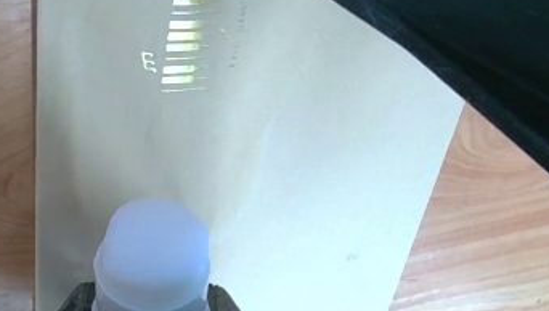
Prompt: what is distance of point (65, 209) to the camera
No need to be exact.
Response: 0.13 meters

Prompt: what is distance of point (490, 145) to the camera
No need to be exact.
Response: 0.20 meters

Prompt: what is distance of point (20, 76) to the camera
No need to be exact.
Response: 0.11 meters

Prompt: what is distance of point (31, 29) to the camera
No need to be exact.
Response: 0.11 meters

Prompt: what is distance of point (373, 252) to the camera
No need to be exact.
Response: 0.20 meters

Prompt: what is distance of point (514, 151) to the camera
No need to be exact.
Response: 0.21 meters

